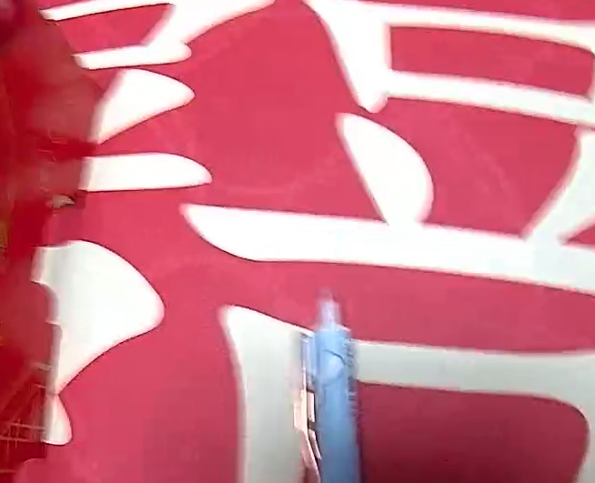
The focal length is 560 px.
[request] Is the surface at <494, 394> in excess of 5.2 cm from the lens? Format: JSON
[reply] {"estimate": true}
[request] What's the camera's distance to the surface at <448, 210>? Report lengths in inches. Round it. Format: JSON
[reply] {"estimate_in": 5}
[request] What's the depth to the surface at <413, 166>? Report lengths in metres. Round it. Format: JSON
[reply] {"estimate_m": 0.13}
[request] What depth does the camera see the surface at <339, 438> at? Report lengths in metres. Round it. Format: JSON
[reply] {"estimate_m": 0.11}
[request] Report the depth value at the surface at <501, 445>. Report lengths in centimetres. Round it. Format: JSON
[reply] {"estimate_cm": 10}
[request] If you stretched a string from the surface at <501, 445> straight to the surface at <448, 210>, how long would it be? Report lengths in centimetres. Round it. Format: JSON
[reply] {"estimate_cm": 5}
